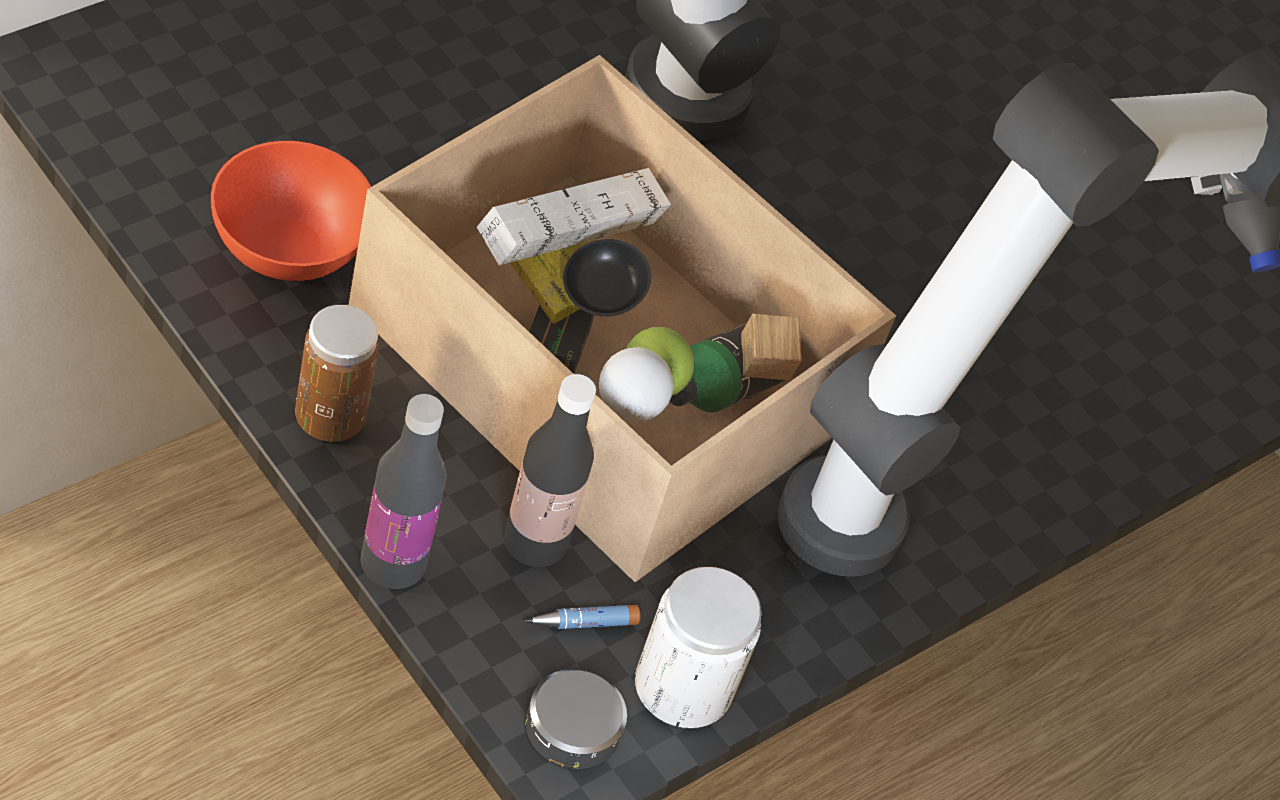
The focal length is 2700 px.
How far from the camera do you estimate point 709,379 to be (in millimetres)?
2519

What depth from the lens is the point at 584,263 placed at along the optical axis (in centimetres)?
256.2

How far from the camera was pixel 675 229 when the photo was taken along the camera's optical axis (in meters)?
2.669

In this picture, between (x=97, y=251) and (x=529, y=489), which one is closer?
(x=529, y=489)

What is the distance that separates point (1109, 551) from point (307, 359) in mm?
1599

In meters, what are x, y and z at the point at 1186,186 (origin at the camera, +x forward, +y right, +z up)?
(2.917, 0.590, 0.230)

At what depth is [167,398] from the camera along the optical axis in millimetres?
3433

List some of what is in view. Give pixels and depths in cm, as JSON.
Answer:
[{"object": "cube", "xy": [771, 346], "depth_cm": 250.3}, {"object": "ball", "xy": [636, 384], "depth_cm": 239.2}]

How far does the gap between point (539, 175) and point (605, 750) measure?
0.648 meters

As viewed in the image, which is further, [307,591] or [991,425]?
[307,591]

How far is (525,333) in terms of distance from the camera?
7.883 ft

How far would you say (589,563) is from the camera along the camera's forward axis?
8.117 feet

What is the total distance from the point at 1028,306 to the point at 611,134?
0.468 metres

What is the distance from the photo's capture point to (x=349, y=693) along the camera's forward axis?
333.8cm

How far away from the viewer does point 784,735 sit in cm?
342.0

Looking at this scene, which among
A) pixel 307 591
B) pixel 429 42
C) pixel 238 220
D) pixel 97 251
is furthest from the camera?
pixel 307 591

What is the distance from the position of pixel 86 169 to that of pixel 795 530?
0.781 meters

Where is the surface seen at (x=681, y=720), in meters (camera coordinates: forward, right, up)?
(2.372, 0.036, -0.281)
